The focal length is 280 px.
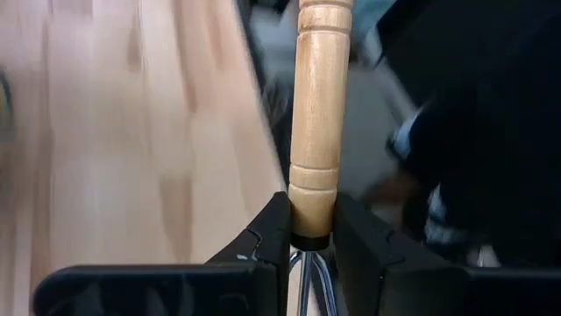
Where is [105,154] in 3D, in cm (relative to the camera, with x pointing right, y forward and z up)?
(-16.2, 25.8, 0.5)

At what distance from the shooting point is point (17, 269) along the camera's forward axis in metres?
0.202

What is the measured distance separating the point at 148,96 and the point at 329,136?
0.878 feet

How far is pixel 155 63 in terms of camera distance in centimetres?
32.0

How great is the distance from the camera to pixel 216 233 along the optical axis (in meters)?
0.274

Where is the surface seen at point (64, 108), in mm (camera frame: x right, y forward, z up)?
(-200, 258, 48)

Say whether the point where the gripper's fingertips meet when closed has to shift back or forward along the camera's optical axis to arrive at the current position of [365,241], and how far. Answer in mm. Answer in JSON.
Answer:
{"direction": "back", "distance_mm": 42}

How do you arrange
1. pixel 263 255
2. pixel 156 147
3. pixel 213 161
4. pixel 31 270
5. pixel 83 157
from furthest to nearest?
pixel 213 161 > pixel 156 147 > pixel 83 157 > pixel 31 270 > pixel 263 255

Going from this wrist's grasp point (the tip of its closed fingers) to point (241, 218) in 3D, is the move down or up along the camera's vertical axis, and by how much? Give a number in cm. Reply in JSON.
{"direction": "down", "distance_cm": 4.0}

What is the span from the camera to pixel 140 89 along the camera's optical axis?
0.981 feet

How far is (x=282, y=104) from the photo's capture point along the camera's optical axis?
1.118ft

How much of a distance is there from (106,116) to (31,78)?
0.227 ft

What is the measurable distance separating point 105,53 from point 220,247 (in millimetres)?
236

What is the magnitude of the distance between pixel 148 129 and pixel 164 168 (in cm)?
4.4

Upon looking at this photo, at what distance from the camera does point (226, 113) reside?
0.335 metres

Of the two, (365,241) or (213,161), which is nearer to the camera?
(365,241)

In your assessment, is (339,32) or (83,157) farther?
(83,157)

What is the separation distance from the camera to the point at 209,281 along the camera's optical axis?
0.034 m

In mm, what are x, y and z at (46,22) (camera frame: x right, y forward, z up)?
(-238, 283, 139)

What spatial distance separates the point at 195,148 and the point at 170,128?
0.033 m

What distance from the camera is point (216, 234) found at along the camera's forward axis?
27.4cm

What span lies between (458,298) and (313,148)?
0.062 meters

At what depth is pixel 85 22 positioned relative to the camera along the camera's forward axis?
0.302 m

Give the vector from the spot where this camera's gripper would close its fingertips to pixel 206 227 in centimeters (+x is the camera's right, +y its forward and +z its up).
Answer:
(-8.3, 16.3, -4.6)

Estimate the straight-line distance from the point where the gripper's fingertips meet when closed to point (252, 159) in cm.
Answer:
22.2

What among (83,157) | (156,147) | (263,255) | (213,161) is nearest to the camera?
(263,255)

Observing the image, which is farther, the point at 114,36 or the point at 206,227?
the point at 114,36
